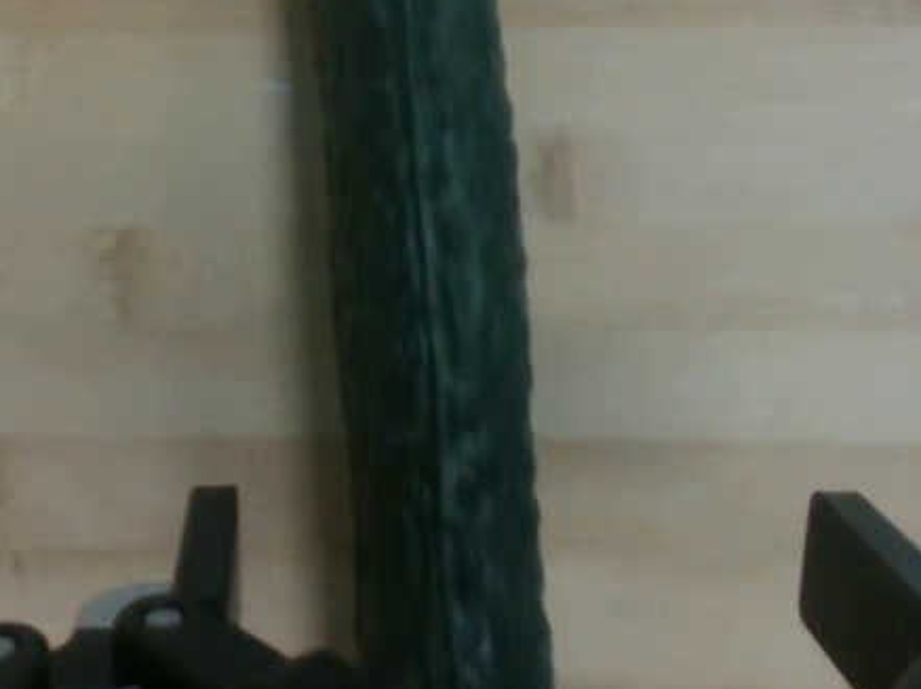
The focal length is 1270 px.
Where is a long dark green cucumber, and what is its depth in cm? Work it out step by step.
Pixel: (420, 154)
Opposite edges: (333, 265), (520, 250)
Apparent size = √((520 − 333)² + (265 − 250)²) = 188 px
Actual size ≈ 3.6 cm
Distance = focal length × actual size ÷ apparent size = 1270 × 3.6 ÷ 188 = 24.3 cm
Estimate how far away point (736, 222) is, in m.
0.276
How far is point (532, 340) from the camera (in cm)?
27.1
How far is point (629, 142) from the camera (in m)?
0.281
